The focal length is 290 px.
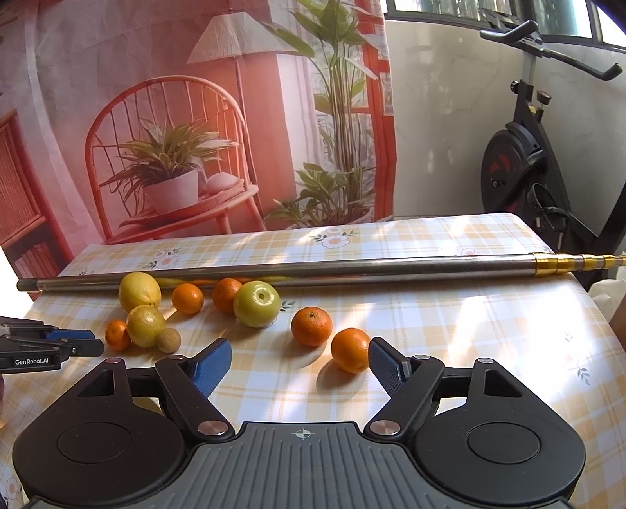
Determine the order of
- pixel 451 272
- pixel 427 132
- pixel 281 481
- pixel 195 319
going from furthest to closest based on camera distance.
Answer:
1. pixel 427 132
2. pixel 195 319
3. pixel 451 272
4. pixel 281 481

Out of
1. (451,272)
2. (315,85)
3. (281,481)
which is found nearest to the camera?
(281,481)

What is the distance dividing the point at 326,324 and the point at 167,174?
0.57 m

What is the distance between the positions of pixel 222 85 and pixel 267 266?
51.6cm

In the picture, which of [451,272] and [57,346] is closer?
[57,346]

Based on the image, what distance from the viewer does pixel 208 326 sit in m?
0.31

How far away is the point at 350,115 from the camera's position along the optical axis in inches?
29.84

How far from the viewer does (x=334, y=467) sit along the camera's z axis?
0.04 metres

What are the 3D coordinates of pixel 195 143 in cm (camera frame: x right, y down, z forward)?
(-24.8, -31.1, 61.5)

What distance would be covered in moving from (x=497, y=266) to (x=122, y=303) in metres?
0.45

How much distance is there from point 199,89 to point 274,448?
715 millimetres

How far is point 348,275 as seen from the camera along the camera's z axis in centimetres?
31.5

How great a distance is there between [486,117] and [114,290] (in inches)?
59.29

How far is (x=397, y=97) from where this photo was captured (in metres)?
1.05

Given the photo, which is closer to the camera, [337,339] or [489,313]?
[337,339]

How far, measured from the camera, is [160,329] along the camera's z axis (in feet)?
0.93

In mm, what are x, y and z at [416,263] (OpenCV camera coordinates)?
(127, -11, 300)

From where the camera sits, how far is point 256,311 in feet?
0.91

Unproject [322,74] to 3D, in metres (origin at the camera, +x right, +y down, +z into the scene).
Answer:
(0.062, -0.540, 0.659)

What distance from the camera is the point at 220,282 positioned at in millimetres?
315

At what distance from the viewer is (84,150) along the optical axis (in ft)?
1.60

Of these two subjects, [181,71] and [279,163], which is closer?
[181,71]

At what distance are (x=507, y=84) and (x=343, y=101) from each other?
919mm
